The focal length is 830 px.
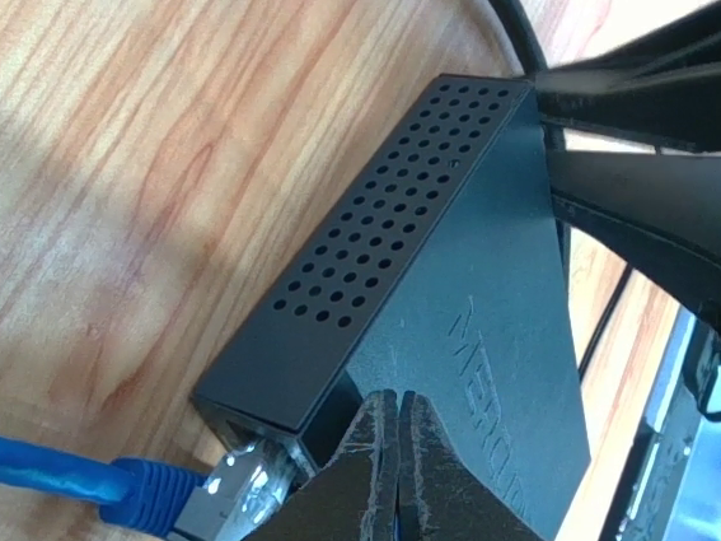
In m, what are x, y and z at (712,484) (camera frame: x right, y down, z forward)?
(0.318, 0.192, 0.718)

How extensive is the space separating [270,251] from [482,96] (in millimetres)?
62

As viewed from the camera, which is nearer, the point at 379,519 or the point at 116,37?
the point at 379,519

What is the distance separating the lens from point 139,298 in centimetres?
13.5

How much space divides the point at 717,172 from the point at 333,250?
0.10 meters

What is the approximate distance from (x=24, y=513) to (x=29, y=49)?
0.219 feet

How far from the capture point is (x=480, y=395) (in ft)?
0.63

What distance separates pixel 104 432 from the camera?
0.13 metres

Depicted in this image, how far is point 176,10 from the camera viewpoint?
130 millimetres

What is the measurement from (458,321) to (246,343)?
0.05 metres

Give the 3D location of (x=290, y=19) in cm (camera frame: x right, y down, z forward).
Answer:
(-1.2, -4.5, 15.2)

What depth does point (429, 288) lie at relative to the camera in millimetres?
162

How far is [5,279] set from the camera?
11.4cm

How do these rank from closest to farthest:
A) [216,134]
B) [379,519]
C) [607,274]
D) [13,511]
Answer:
1. [379,519]
2. [13,511]
3. [216,134]
4. [607,274]

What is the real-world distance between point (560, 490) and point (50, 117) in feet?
0.67

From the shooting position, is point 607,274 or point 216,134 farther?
point 607,274

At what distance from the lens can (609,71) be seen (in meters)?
0.20

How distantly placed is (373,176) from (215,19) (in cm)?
5.1

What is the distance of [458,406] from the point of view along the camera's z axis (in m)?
0.18

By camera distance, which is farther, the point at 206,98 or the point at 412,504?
the point at 206,98

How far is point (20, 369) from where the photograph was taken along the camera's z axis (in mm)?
119

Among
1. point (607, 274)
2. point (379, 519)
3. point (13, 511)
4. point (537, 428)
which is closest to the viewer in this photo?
point (379, 519)

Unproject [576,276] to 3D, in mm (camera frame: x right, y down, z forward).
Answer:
(83, 3, 312)
